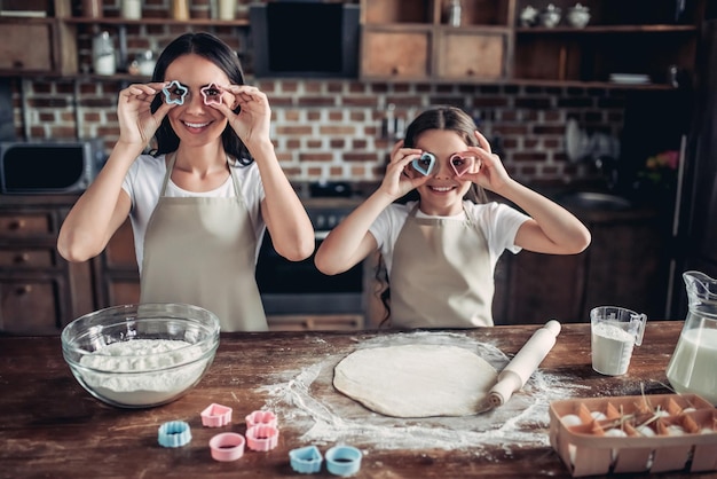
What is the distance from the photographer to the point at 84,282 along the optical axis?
3.35m

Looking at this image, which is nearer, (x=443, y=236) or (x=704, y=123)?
(x=443, y=236)

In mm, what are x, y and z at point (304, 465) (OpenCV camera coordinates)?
(-81, 336, 971)

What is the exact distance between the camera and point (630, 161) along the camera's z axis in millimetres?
3758

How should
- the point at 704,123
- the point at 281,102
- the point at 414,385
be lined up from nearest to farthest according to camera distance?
1. the point at 414,385
2. the point at 704,123
3. the point at 281,102

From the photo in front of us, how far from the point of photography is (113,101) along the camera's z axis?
3.73m

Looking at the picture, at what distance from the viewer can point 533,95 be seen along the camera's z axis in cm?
385

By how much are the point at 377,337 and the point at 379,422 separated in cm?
41

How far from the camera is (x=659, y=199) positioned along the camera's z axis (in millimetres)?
3453

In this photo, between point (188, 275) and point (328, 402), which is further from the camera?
point (188, 275)

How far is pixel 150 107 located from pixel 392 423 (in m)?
1.07

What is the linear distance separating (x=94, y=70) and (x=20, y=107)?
51 centimetres

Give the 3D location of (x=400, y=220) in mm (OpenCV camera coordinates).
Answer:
(120, -54, 1878)

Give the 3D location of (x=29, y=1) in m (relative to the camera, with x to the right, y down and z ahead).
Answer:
(-1.78, -1.29, 3.54)

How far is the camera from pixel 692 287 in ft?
4.09

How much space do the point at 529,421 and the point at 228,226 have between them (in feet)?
3.21

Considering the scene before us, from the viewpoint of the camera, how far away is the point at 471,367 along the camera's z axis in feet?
4.40

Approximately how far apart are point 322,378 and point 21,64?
9.62ft

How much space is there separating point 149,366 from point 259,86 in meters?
2.82

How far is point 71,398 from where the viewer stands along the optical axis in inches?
47.8

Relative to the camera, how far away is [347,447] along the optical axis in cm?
101

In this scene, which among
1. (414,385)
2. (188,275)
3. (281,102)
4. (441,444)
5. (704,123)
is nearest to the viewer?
(441,444)

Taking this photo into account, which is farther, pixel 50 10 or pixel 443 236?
pixel 50 10
